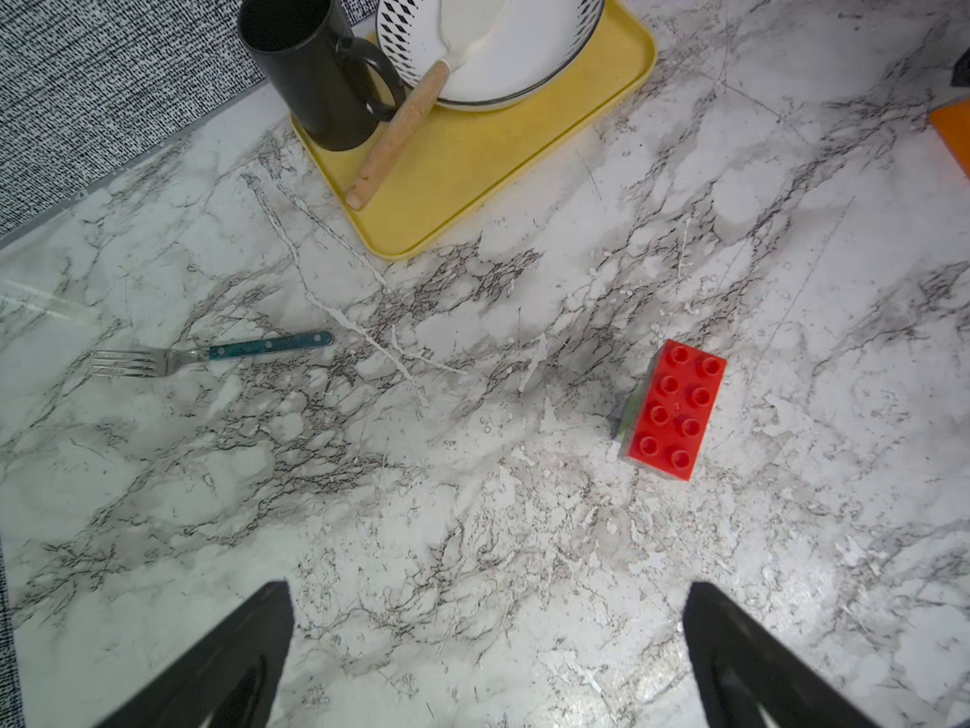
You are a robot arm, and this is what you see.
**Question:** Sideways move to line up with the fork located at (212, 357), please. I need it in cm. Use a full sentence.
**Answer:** In the left-right direction, the fork located at (212, 357) is displaced from the claw by 23.7 cm left.

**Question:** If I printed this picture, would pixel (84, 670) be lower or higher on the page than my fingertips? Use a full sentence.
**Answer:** In the picture, pixel (84, 670) appears lower than the fingertips.

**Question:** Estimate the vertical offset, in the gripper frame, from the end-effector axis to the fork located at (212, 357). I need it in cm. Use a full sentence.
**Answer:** The gripper's vertical error to the fork located at (212, 357), expressed in its own frame, is 6.3 cm down.

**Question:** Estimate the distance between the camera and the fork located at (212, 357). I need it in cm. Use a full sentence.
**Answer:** The image puts the fork located at (212, 357) at a depth of 35.9 cm.

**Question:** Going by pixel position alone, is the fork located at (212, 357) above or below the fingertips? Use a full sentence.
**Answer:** In the picture, the fork located at (212, 357) is above the fingertips.

